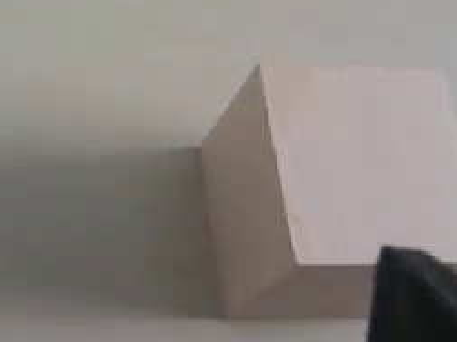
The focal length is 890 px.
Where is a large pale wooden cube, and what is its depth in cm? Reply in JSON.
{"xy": [346, 190], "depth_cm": 32.3}
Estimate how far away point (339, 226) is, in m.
0.315
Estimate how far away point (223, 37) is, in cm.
44.3
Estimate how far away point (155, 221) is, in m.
0.386
